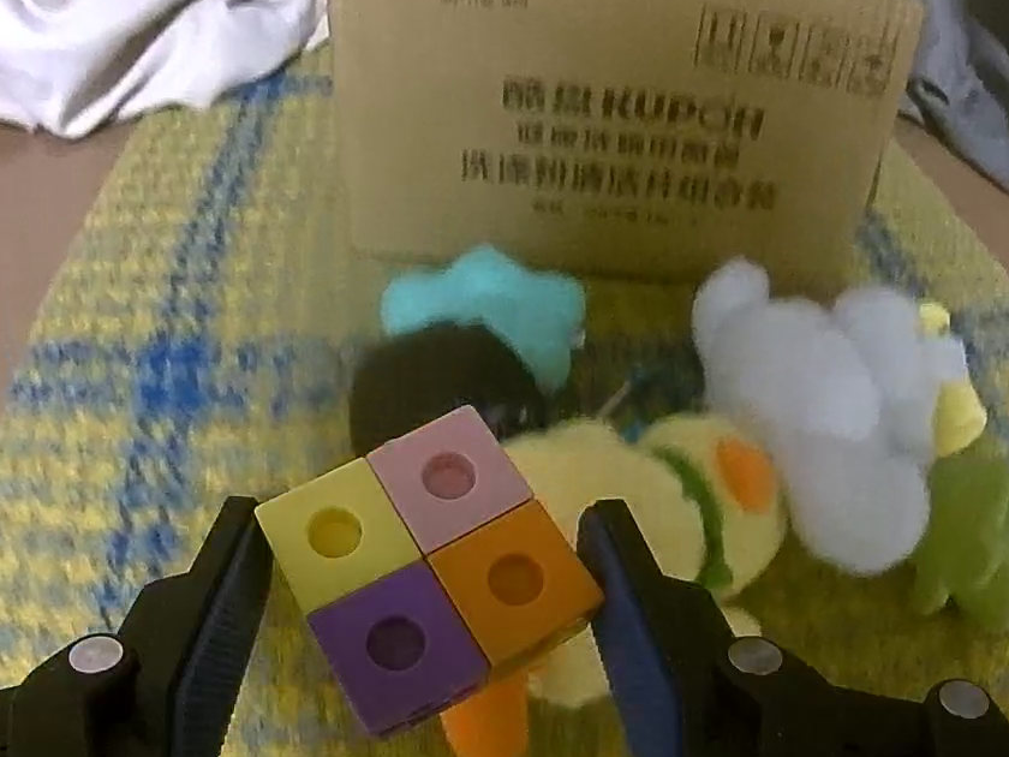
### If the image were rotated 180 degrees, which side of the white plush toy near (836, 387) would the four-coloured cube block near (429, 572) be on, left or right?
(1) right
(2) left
(1)

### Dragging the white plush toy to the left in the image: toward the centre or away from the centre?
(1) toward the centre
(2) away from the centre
(1)

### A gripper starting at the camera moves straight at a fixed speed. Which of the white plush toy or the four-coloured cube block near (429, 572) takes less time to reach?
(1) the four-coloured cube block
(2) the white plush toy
(1)

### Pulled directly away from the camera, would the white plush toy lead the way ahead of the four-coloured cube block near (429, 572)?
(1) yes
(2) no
(1)

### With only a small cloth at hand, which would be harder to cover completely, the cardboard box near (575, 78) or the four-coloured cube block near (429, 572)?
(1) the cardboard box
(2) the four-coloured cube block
(1)

